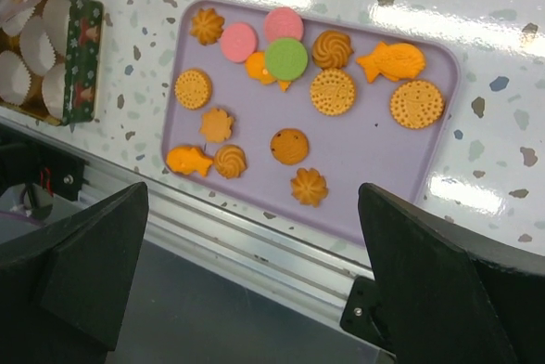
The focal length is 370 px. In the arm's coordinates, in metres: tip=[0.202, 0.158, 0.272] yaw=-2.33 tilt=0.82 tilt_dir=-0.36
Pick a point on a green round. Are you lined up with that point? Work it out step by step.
Green round: pixel (286, 57)
Where the gripper would land, going straight down: (348, 133)
Gap right in the picture ~ -0.062 m
Gap up in the picture ~ 0.079 m
Picture right, in the arm's axes = (cos(yaw), sin(yaw)) = (cos(-2.33), sin(-2.33)) = (-0.688, -0.725)
Picture up, in the arm's axes = (-sin(yaw), cos(yaw)) = (0.725, -0.688)
Move = gap right * picture right + gap up * picture up = -0.062 * (-0.688, -0.725) + 0.079 * (0.725, -0.688) = (0.100, -0.009) m
Target = tip + move = (0.202, 0.158) + (0.100, -0.009) = (0.302, 0.149) m
Distance to move = sqrt(0.100**2 + (-0.009)**2) = 0.100 m
Lined up (within 0.02 m)? 0.100 >= 0.02, so no
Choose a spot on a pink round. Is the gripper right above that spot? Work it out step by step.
Pink round: pixel (239, 41)
Where the gripper would land, going straight down: (348, 133)
Gap right in the picture ~ -0.121 m
Gap up in the picture ~ 0.100 m
Picture right, in the arm's axes = (cos(yaw), sin(yaw)) = (cos(-2.33), sin(-2.33)) = (-0.688, -0.725)
Picture up, in the arm's axes = (-sin(yaw), cos(yaw)) = (0.725, -0.688)
Move = gap right * picture right + gap up * picture up = -0.121 * (-0.688, -0.725) + 0.100 * (0.725, -0.688) = (0.156, 0.019) m
Target = tip + move = (0.202, 0.158) + (0.156, 0.019) = (0.358, 0.177) m
Distance to move = sqrt(0.156**2 + 0.019**2) = 0.157 m
Lined up (within 0.02 m)? 0.157 >= 0.02, so no
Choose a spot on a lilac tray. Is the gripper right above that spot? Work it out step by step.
Lilac tray: pixel (361, 146)
Where the gripper would land, going straight down: (348, 133)
Gap right in the picture ~ 0.013 m
Gap up in the picture ~ -0.012 m
Picture right, in the arm's axes = (cos(yaw), sin(yaw)) = (cos(-2.33), sin(-2.33)) = (-0.688, -0.725)
Picture up, in the arm's axes = (-sin(yaw), cos(yaw)) = (0.725, -0.688)
Move = gap right * picture right + gap up * picture up = 0.013 * (-0.688, -0.725) + (-0.012) * (0.725, -0.688) = (-0.018, -0.001) m
Target = tip + move = (0.202, 0.158) + (-0.018, -0.001) = (0.184, 0.157) m
Distance to move = sqrt((-0.018)**2 + (-0.001)**2) = 0.018 m
Lined up (within 0.02 m)? 0.018 < 0.02, so yes
